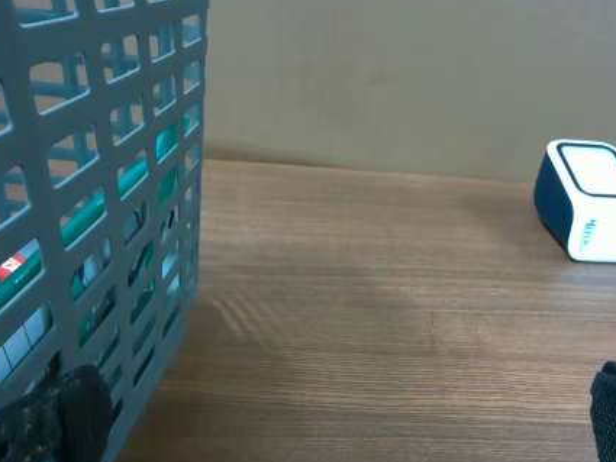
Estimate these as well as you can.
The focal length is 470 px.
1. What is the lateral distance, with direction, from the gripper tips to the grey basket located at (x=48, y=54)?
Left 8.9 centimeters.
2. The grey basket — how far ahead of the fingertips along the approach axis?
7.4 centimeters.
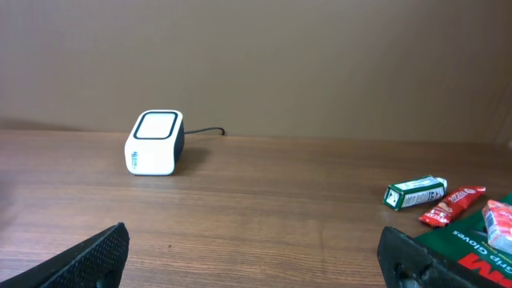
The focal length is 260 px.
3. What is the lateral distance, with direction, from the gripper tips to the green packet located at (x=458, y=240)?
Right 25.6 centimeters.
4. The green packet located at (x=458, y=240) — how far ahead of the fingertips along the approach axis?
17.4 centimeters.
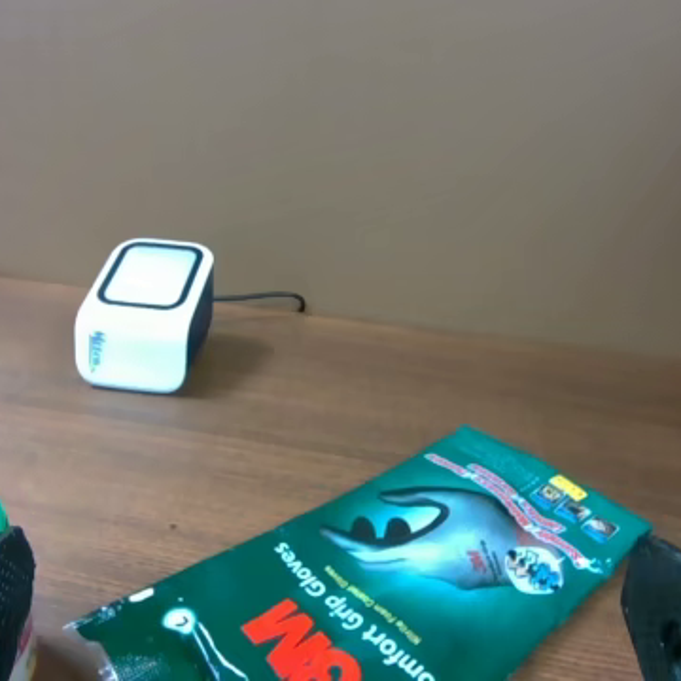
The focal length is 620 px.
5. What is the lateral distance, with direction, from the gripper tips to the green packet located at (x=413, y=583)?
Right 4.1 centimeters.
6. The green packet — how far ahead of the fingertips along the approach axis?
15.7 centimeters.
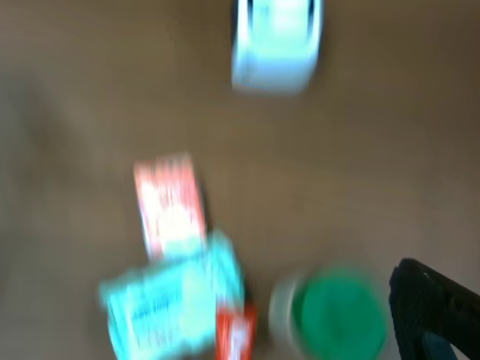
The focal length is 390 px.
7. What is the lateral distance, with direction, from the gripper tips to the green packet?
Left 2.7 centimeters.
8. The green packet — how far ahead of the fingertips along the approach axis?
15.3 centimeters.
